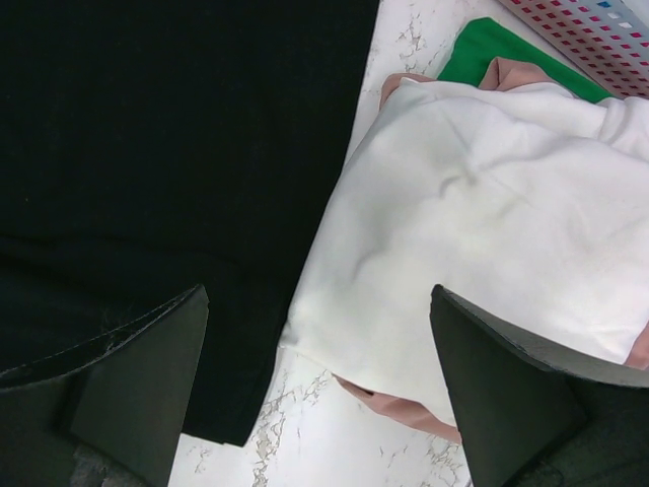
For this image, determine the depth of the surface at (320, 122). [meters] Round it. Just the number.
0.26
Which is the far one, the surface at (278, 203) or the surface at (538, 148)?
surface at (278, 203)
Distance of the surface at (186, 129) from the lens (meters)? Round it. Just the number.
0.23
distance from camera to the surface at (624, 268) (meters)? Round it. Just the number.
0.21
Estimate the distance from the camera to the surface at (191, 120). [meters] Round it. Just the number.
0.23
